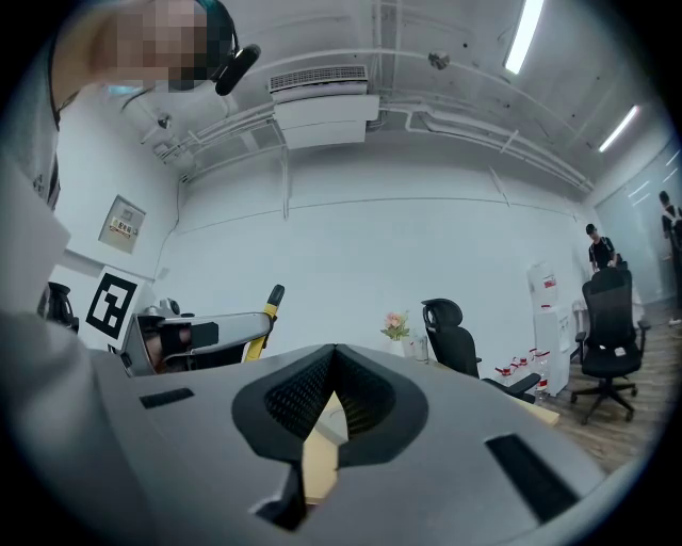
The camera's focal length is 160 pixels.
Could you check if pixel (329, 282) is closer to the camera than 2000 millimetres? Yep
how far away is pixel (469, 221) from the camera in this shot About 133.2 centimetres from the camera.
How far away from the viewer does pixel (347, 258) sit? Maybe 132.3 centimetres.
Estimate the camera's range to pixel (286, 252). Close to 138.9 centimetres.
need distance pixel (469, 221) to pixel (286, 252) roughly 182.2 centimetres
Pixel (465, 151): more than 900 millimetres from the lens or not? Yep
